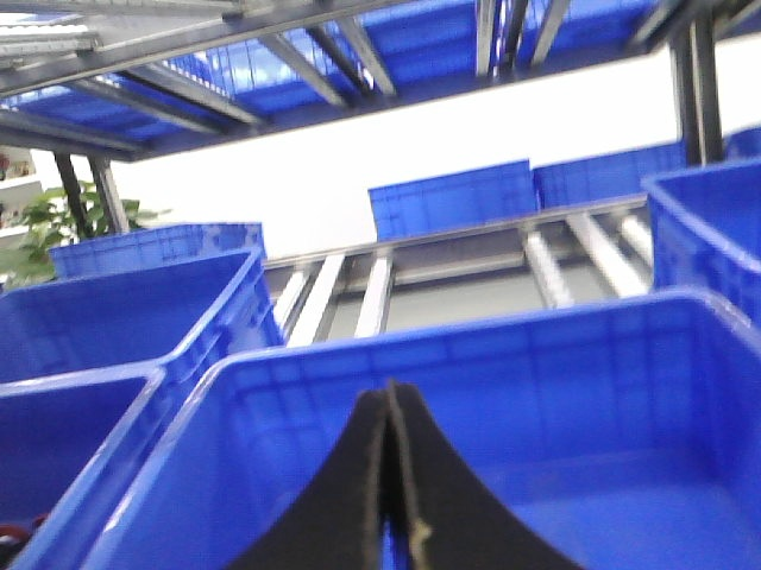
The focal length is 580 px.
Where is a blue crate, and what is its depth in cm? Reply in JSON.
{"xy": [159, 246], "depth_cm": 164.3}
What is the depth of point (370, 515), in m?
0.072
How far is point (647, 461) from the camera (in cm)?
52.8
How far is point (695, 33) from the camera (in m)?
1.753
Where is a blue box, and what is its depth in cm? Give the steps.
Pixel: (495, 192)
Endpoints: (373, 216), (532, 187)
Size in pixels = sqrt((532 - 373)^2 + (216 - 187)^2) = 162 px
True size ≈ 41.9 cm
Depth = focal length * true size / size in pixels = 580 * 41.9 / 162 = 150.0 cm
